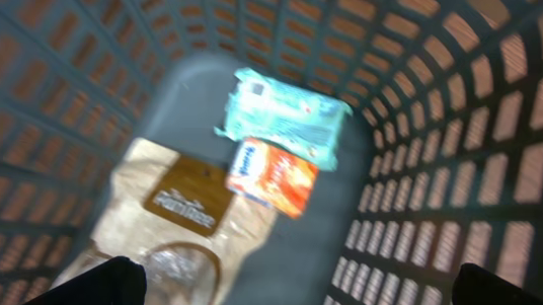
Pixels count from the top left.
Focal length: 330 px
Query: How far is the orange box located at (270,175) laterally from where the fingertips are? I need it in cm. Use a full sentence.
Result: Measured left/right from the fingertips, the orange box sits 2.3 centimeters to the left.
Query: Please report the left/right offset of the pale teal pack from the gripper. I need it in cm. Use a full sentence.
Result: The horizontal offset in the image from the tool tip to the pale teal pack is 1.3 centimeters to the left.
Query: In the direction the gripper is pointing, how far off is the orange box? I need it in cm. Use a full sentence.
Result: Along the tool axis, the orange box sits beyond the tool tip by 19.7 centimeters.
Query: Compute the distance along the gripper's forward axis from the finger tips to the pale teal pack. I need it in cm. Use a full sentence.
Result: The forward distance from the fingertips along the tool axis to the pale teal pack is 23.9 centimeters.
